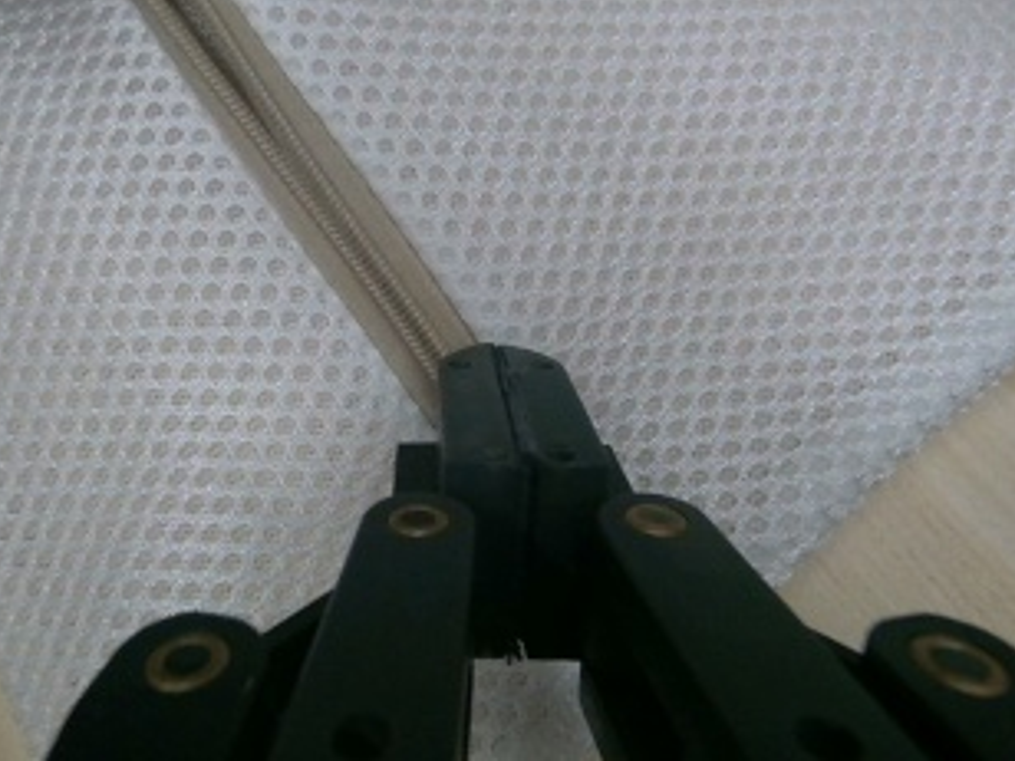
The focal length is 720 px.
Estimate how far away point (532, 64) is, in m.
0.123
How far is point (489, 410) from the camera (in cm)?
8.0
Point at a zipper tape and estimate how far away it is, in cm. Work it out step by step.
Location: (298, 153)
Edges: (269, 200), (341, 148)
Apparent span = sqrt((341 - 269)^2 + (200 - 148)^2) = 89 px
Actual span: about 1.3 cm
Depth = focal length * actual span / apparent span = 720 * 1.3 / 89 = 10.5 cm
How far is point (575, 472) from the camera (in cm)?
7.0
